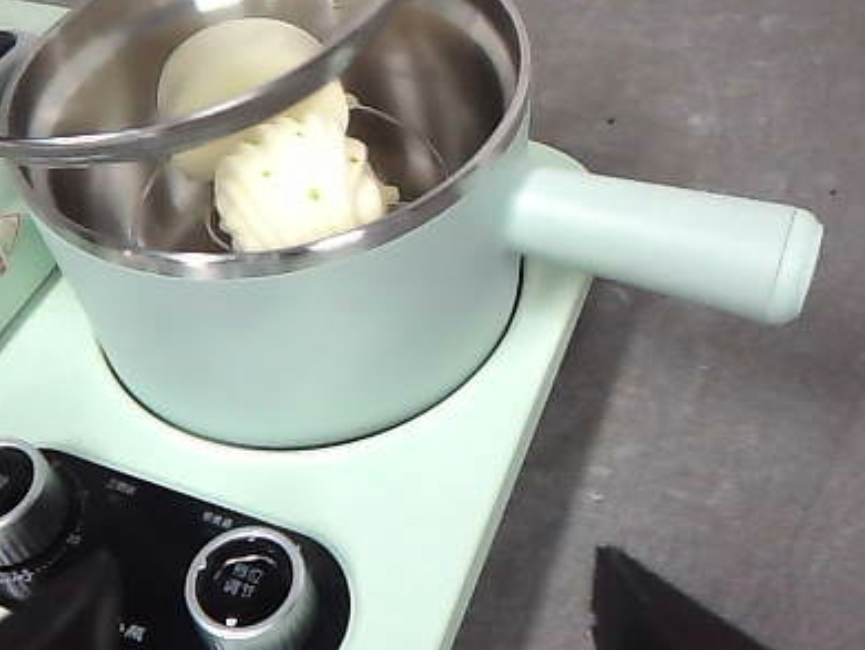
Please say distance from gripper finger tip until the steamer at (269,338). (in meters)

0.153 metres

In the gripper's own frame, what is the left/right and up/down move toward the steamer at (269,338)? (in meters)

0.023 metres left, 0.024 metres down

